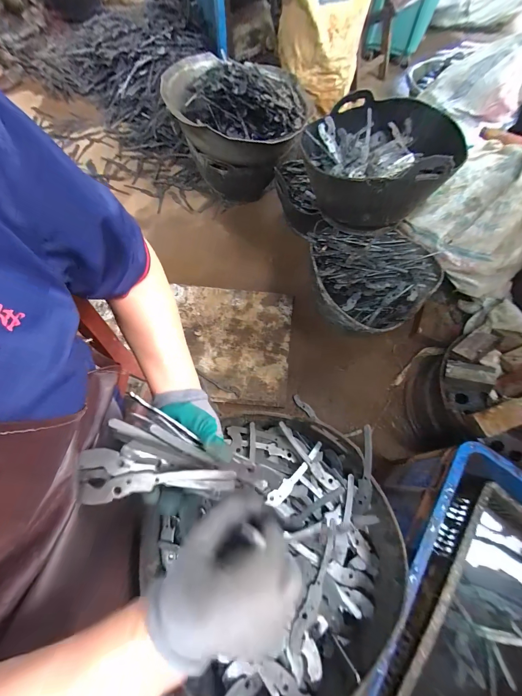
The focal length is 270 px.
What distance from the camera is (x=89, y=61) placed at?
5.846 ft

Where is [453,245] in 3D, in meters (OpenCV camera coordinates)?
(0.623, -0.331, 0.863)

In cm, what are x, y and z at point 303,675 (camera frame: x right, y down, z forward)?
(6.0, 46.7, 38.1)

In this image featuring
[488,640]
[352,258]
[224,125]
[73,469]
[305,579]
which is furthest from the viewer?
[224,125]

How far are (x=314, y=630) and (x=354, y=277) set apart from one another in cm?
77.9

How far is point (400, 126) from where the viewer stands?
0.929 metres

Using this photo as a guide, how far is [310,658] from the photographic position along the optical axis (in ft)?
1.199

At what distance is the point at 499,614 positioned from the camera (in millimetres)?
551

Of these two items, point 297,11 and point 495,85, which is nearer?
point 495,85

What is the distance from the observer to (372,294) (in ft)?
2.746

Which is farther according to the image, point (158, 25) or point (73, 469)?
point (158, 25)

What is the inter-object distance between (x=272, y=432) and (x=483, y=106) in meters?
1.659

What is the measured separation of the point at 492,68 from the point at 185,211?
142.2cm

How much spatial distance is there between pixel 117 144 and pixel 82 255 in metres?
1.707

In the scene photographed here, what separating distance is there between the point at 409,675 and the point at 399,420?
58.1 cm

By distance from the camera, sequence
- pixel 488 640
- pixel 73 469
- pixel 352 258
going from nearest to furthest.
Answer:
pixel 73 469 → pixel 488 640 → pixel 352 258

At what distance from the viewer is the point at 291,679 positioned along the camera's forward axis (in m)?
0.377

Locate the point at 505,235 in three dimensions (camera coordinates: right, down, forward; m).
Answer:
(0.723, -0.333, 0.789)

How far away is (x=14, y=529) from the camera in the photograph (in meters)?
0.200

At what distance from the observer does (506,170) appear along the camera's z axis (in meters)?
0.863

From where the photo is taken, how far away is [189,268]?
1.169 m

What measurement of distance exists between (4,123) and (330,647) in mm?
687
